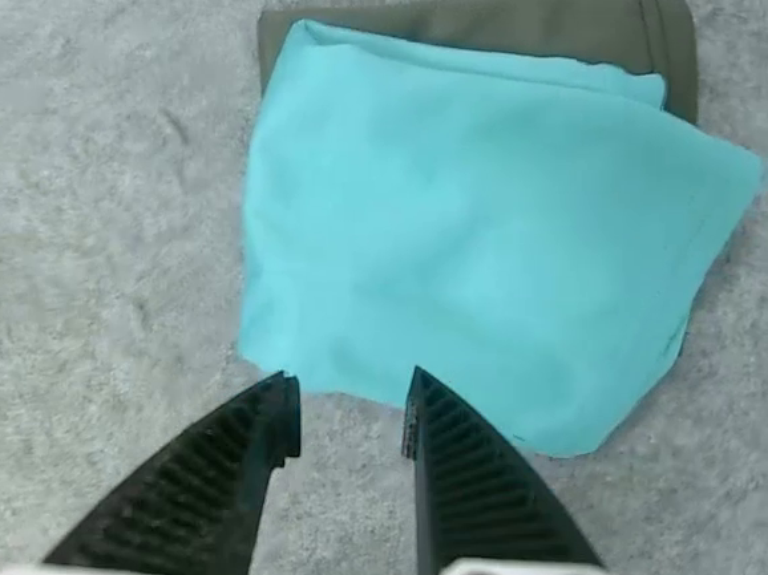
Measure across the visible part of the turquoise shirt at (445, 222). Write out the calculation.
True size ≈ 17.9 cm
Edge pixels: (247, 170), (697, 290)
Size in the image = sqrt((697 - 247)^2 + (290 - 170)^2) = 466 px
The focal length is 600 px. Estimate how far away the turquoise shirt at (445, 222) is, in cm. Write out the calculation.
Distance = focal length * true size / size in the image = 600 * 17.9 / 466 = 23.0 cm
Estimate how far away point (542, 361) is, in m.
0.238
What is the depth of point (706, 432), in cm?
28.1
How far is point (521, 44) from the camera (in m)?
0.236
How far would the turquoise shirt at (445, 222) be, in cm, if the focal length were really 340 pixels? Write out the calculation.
Distance = focal length * true size / size in the image = 340 * 17.9 / 466 = 13.1 cm
